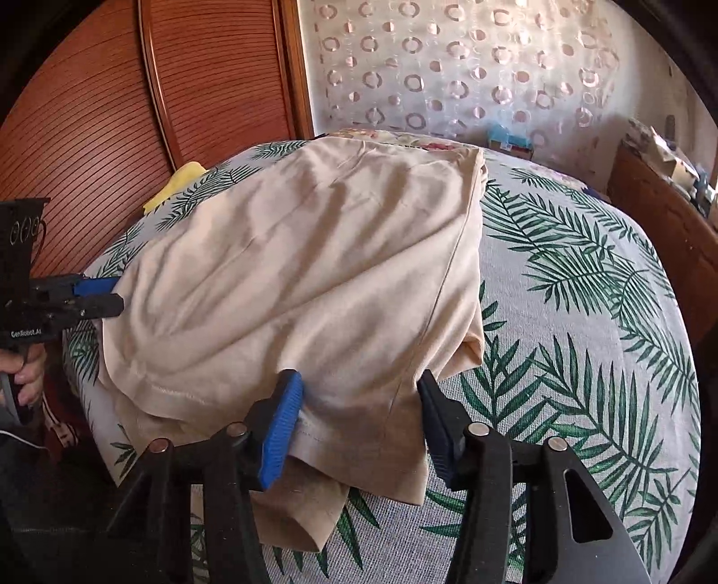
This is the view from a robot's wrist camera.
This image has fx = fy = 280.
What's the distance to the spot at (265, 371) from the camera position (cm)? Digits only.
13.9

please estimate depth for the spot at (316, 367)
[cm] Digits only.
13.8

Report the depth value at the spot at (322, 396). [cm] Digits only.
12.9

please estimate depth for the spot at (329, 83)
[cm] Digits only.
172.2

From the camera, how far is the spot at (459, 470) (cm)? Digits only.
6.9

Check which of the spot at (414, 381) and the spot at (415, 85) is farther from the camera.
spot at (415, 85)

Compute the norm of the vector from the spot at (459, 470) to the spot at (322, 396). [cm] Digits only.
7.6

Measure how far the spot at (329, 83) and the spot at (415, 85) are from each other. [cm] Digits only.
70.4

